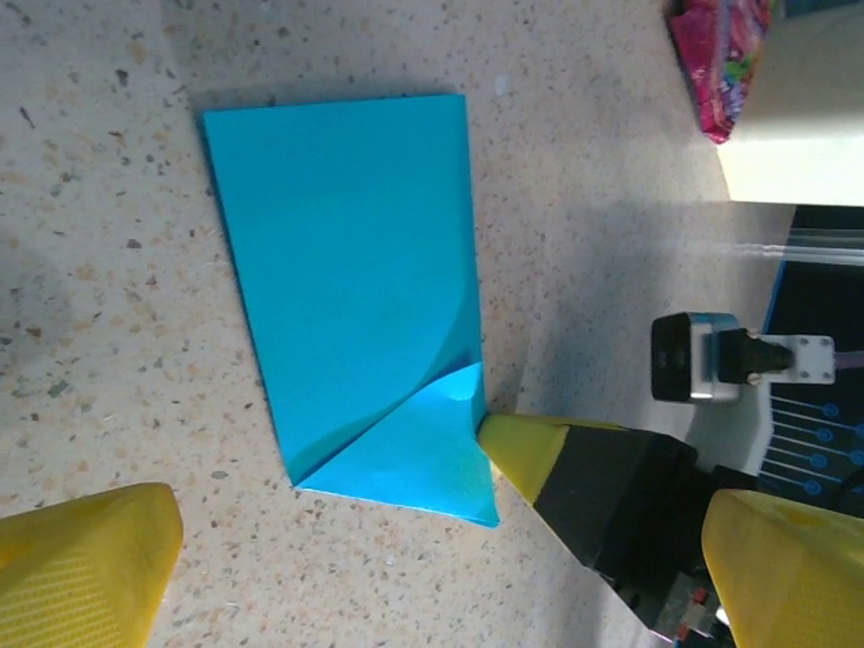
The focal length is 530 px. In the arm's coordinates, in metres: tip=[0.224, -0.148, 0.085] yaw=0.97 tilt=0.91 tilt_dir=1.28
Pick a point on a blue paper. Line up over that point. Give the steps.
Blue paper: at (346, 196)
Where the gripper would land: (221, 409)
Gap right in the image ≈ 0.045 m
Gap up in the image ≈ 0.056 m
Image right, in the arm's axes = (cos(yaw), sin(yaw)) = (cos(0.97), sin(0.97)) = (0.565, 0.825)
Image up, in the arm's axes = (-sin(yaw), cos(yaw)) = (-0.825, 0.565)
Move = gap right × image right + gap up × image up = 0.045 × (0.565, 0.825) + 0.056 × (-0.825, 0.565) = (-0.021, 0.069) m
Target = tip + move = (0.224, -0.148) + (-0.021, 0.069) = (0.203, -0.079) m
Length of the move = √((-0.021)² + 0.069²) = 0.072 m
Lined up before moving (within 0.02 m)? 0.072 ≥ 0.02, so no
